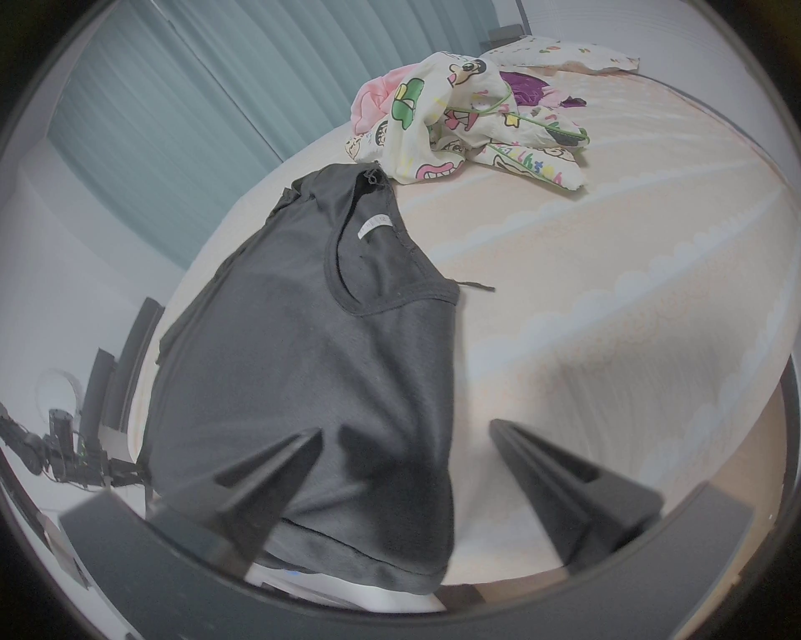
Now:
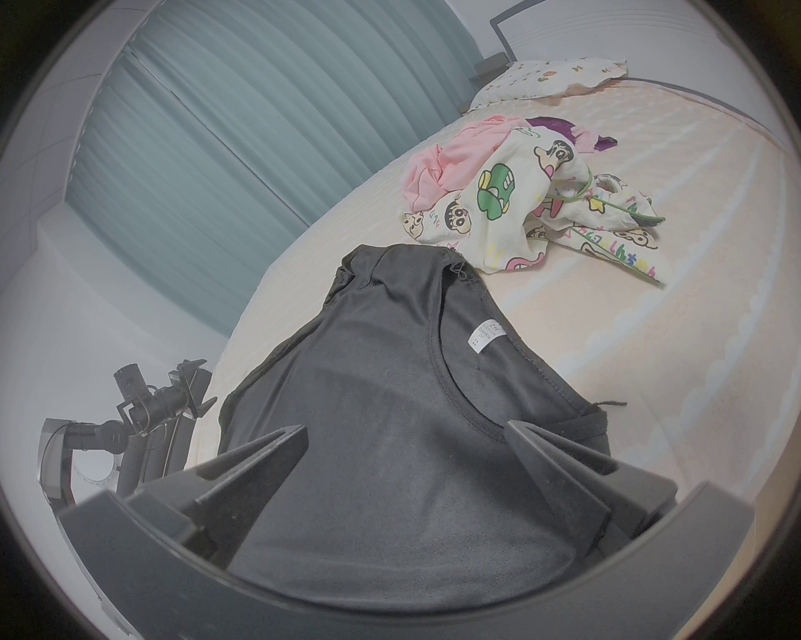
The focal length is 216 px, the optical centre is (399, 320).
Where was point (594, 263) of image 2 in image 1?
[505, 177]
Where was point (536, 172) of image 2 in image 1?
[444, 82]
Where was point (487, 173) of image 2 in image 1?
[403, 85]
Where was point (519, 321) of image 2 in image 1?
[411, 218]
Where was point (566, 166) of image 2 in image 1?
[476, 78]
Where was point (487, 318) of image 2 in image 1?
[380, 213]
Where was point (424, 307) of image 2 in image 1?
[338, 212]
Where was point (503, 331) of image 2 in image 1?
[390, 223]
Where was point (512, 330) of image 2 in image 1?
[402, 224]
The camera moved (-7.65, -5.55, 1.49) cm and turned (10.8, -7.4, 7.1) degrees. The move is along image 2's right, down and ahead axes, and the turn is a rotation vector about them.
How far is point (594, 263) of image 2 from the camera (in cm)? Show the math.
Match in image 1: (505, 177)
Lens distortion: too large to triangulate
Estimated depth ≈ 14.9 cm
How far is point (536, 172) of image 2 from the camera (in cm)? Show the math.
Match in image 1: (444, 82)
Lens distortion: too large to triangulate
Estimated depth ≈ 12.8 cm
